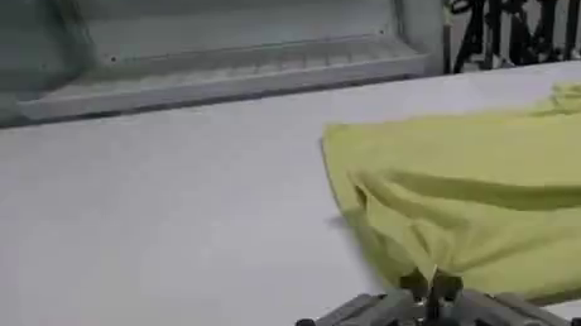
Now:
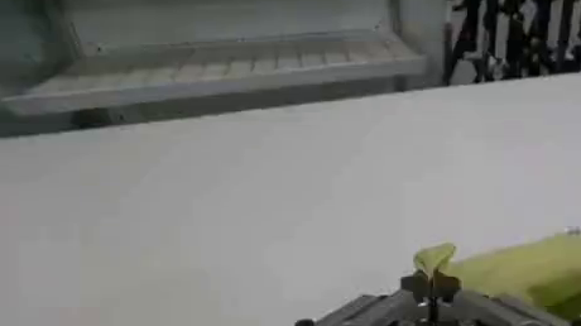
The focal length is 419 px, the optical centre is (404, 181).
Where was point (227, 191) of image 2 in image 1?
[204, 169]
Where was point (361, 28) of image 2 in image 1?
[367, 33]
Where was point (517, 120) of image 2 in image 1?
[506, 103]
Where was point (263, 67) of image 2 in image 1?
[269, 69]
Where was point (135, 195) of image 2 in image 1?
[115, 174]
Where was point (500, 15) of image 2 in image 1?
[503, 14]
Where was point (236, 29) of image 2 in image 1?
[244, 37]
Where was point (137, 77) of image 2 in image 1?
[145, 82]
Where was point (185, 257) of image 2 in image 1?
[150, 226]
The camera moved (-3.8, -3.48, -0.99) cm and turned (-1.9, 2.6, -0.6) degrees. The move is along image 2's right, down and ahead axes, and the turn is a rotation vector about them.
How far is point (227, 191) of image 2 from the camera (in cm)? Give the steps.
Same point in image 1: (204, 169)
Lens distortion: small
With the camera's turn undone = (204, 169) rotated by (1.9, -2.6, 0.6) degrees = (180, 152)
Disparity in x = 180 − 227 = -47 px
Pixels from centre = 180 − 404 = -224 px
Depth = (focal length × move right − pixels from centre × move ahead) ÷ disparity = (419 × (-3.8) − (-224) × (-0.99)) ÷ (-47) = (-1592.2 − 221.76) ÷ (-47) = -1813.96 ÷ (-47) = 38.6 cm
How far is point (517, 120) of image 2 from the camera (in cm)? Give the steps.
Same point in image 1: (506, 103)
Lens distortion: small
With the camera's turn undone = (506, 103) rotated by (1.9, -2.6, 0.6) degrees = (488, 90)
Disparity in y = 90 − 120 = -30 px
Pixels from centre = 90 − 181 = -91 px
Depth = (focal length × move down − pixels from centre × move ahead) ÷ disparity = (419 × (-3.48) − (-91) × (-0.99)) ÷ (-30) = (-1458.12 − 90.09) ÷ (-30) = -1548.21 ÷ (-30) = 51.6 cm
